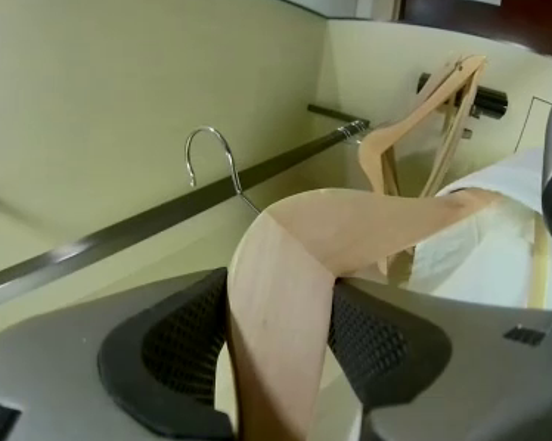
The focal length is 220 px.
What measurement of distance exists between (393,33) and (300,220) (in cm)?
63.4

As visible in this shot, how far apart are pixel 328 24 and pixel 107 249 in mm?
735

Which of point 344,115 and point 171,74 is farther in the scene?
point 344,115

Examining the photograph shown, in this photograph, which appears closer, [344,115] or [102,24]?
[102,24]

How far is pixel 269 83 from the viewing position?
0.461m

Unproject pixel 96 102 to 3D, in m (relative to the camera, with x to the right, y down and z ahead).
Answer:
(-0.265, -0.154, 0.240)

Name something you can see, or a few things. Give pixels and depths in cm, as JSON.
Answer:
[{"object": "hook", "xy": [208, 158], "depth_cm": 46.0}, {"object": "rail", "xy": [101, 241], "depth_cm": 17.1}]

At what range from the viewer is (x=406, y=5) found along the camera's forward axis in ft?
2.379

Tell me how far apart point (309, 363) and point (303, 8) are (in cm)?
65.1

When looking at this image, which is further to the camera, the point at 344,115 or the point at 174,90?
the point at 344,115

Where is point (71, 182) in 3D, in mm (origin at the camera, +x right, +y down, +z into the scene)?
(-320, -39, 276)

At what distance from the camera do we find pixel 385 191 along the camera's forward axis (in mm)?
413

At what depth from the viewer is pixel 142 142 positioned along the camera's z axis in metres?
0.331

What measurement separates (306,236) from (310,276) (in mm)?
17

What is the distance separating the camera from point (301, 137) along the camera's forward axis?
68.9cm

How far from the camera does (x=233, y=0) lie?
0.275 m

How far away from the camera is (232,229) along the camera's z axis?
0.586 metres

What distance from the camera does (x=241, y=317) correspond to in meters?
0.092
